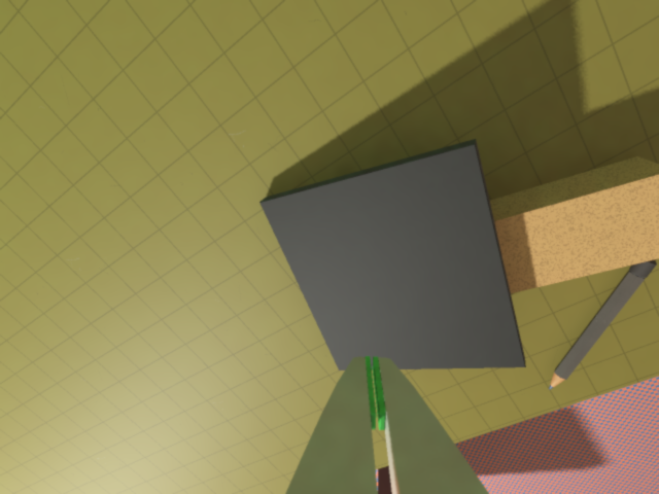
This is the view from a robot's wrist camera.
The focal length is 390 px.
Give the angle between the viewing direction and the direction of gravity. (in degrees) 27
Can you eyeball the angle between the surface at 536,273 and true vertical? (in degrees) 90
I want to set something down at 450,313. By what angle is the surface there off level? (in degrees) 14
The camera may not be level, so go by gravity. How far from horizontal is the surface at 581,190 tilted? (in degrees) 89
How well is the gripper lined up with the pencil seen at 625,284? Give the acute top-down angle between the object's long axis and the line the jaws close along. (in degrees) 74
